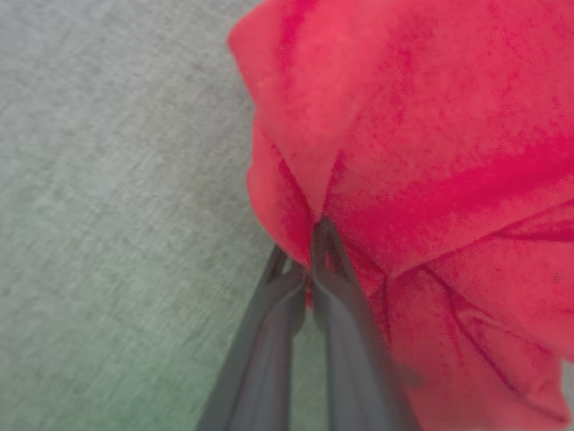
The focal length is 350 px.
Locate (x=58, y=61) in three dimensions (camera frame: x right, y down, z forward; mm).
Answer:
(-66, -45, 103)

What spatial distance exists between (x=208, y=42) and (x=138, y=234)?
6.0 cm

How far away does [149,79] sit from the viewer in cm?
10.3

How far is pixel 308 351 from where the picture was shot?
0.099m

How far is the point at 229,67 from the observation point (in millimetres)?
103

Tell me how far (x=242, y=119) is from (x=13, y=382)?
3.66 inches

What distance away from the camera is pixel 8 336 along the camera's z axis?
0.318ft

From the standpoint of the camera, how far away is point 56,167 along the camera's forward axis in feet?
0.330

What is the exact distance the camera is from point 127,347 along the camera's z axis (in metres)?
0.097

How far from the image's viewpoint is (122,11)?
104 mm

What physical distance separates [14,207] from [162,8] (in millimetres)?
71

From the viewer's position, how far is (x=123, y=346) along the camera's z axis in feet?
0.318

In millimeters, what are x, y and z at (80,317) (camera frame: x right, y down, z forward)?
(-55, 27, 97)

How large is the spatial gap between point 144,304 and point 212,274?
19mm

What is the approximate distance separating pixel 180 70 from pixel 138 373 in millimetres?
85

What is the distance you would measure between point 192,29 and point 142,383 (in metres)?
0.101

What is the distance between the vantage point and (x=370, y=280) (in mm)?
98

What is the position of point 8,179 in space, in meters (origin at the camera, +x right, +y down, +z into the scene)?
(-0.077, -0.010, 0.100)
